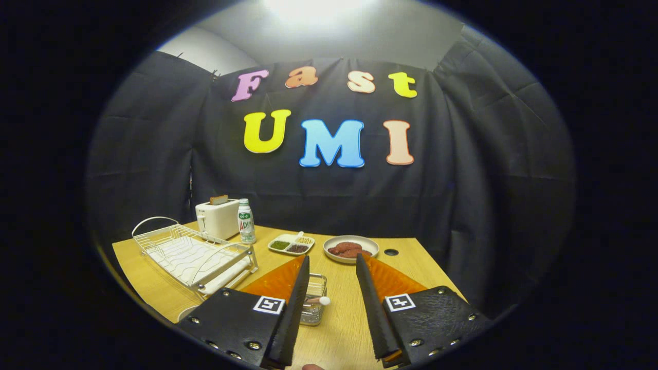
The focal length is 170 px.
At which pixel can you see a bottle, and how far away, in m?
(246, 222), 0.549 m

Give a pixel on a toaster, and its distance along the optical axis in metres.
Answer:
(217, 217), 0.507 metres

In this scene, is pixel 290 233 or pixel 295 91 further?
pixel 295 91

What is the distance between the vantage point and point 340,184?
0.88 metres

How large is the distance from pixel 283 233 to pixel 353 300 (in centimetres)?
52.2

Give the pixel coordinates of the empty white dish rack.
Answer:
(193, 255)

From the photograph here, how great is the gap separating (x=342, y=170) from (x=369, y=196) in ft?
0.69

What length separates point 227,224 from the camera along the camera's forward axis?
56.4cm

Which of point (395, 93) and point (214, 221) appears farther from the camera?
point (395, 93)

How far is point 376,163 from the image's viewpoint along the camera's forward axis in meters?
0.86

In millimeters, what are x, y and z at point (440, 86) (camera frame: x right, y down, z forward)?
(722, -825, 737)

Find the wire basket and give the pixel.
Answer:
[314,308]

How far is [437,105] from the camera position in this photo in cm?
76.8

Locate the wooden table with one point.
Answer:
(349, 318)

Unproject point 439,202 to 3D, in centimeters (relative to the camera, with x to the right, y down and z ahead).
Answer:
(58.5, 7.0, 81.2)

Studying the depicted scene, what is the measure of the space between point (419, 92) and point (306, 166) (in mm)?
905

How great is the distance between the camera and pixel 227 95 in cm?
82.6

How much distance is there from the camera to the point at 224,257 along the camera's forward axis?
402 millimetres

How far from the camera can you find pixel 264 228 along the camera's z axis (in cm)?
76.5

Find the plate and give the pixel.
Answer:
(186, 312)

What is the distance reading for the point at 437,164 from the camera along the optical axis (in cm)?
80.0

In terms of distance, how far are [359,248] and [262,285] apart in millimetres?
532

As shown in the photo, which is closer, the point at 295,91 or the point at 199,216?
the point at 199,216
